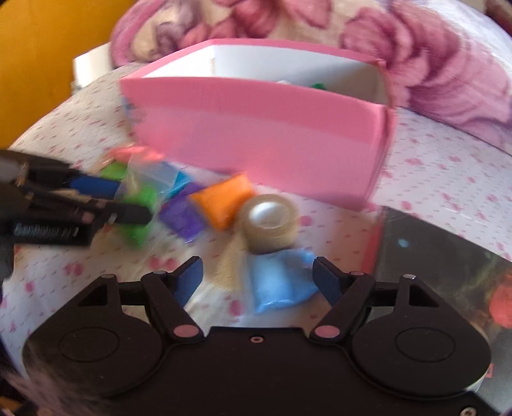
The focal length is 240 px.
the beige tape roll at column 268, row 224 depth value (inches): 7
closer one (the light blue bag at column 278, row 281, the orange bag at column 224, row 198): light blue bag
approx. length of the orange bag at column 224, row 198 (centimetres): 5
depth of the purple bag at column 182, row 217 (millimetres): 204
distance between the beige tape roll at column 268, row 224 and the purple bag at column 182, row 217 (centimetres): 8
